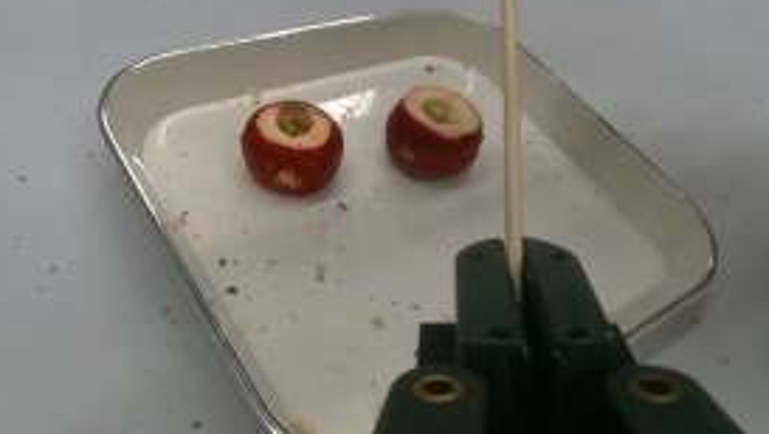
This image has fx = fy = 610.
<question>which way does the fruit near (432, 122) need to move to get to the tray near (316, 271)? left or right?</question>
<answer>left</answer>
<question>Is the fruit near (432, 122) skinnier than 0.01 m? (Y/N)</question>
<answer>N.</answer>
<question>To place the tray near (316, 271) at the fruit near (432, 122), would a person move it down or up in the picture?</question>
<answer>up</answer>
